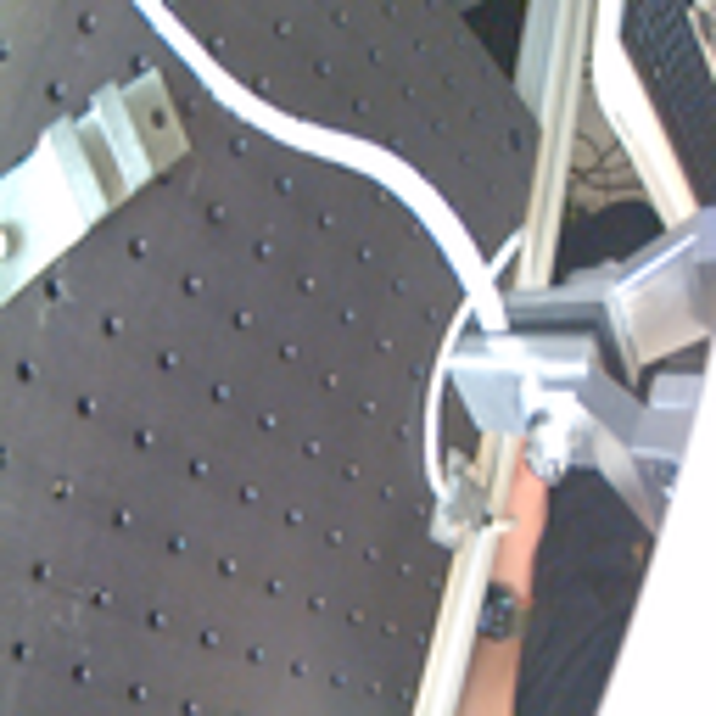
Query: How much distance separates the camera from the spot at (455, 523) in inches? Digits only.
Result: 12.4
Query: Quick check: how far is the spot at (455, 523) from the spot at (36, 662) in inches? Digits only.
Result: 8.5
Query: How much farther away does the spot at (338, 97) sit than the spot at (36, 662) in inches? Digits only.
Result: 3.2
Query: Ranking the spot at (19, 226) and the spot at (371, 109) by distance from the camera, which comes out farther?
Result: spot at (371, 109)
Query: The spot at (260, 500) from the spot at (371, 109), distance in inches? Digits only.
Result: 6.0
Query: The spot at (260, 500) is how far from the camera in inches? Digits only.
Result: 9.9
Query: From this vantage point, how far off is the spot at (142, 495) in inches? Digits only.
Result: 8.6
Query: How far apart, point to point, are the spot at (19, 226) and the spot at (338, 97) in inches? Digits only.
Result: 6.0
